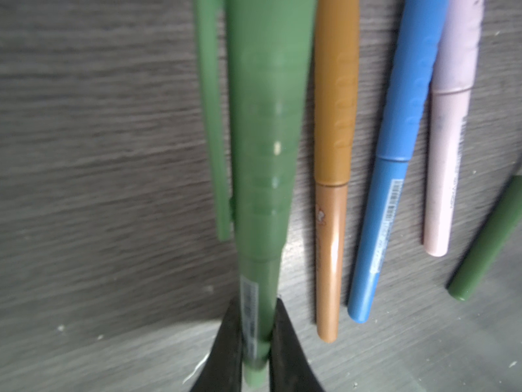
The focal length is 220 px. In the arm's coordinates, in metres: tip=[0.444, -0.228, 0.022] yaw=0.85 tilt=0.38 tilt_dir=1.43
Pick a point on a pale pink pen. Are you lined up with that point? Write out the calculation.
Pale pink pen: at (458, 49)
Going straight down, the gripper lands at: (252, 312)
Offset right in the image ≈ 0.080 m
Offset up in the image ≈ 0.100 m
Image right, in the arm's axes = (cos(yaw), sin(yaw)) = (cos(0.85), sin(0.85)) = (0.660, 0.751)
Image up, in the arm's axes = (-sin(yaw), cos(yaw)) = (-0.751, 0.660)
Move = offset right · image right + offset up · image up = 0.080 · (0.660, 0.751) + 0.100 · (-0.751, 0.660) = (-0.022, 0.126) m
Goal = tip + move = (0.444, -0.228) + (-0.022, 0.126) = (0.422, -0.102) m
Distance to move = √((-0.022)² + 0.126²) = 0.128 m
Lined up (within 0.02 m)? 0.128 ≥ 0.02, so no
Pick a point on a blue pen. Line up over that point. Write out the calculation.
Blue pen: at (373, 242)
Going straight down, the gripper lands at: (252, 312)
Offset right in the image ≈ 0.057 m
Offset up in the image ≈ 0.025 m
Image right, in the arm's axes = (cos(yaw), sin(yaw)) = (cos(0.85), sin(0.85)) = (0.660, 0.751)
Image up, in the arm's axes = (-sin(yaw), cos(yaw)) = (-0.751, 0.660)
Move = offset right · image right + offset up · image up = 0.057 · (0.660, 0.751) + 0.025 · (-0.751, 0.660) = (0.019, 0.059) m
Goal = tip + move = (0.444, -0.228) + (0.019, 0.059) = (0.463, -0.169) m
Distance to move = √(0.019² + 0.059²) = 0.062 m
Lined up to begin with (within 0.02 m)? 0.062 ≥ 0.02, so no
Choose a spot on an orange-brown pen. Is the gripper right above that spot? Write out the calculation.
Orange-brown pen: at (336, 45)
Going straight down, the gripper lands at: (252, 312)
Offset right in the image ≈ 0.025 m
Offset up in the image ≈ 0.096 m
Image right, in the arm's axes = (cos(yaw), sin(yaw)) = (cos(0.85), sin(0.85)) = (0.660, 0.751)
Image up, in the arm's axes = (-sin(yaw), cos(yaw)) = (-0.751, 0.660)
Move = offset right · image right + offset up · image up = 0.025 · (0.660, 0.751) + 0.096 · (-0.751, 0.660) = (-0.056, 0.082) m
Goal = tip + move = (0.444, -0.228) + (-0.056, 0.082) = (0.388, -0.146) m
Distance to move = √((-0.056)² + 0.082²) = 0.099 m
Lined up (within 0.02 m)? 0.099 ≥ 0.02, so no
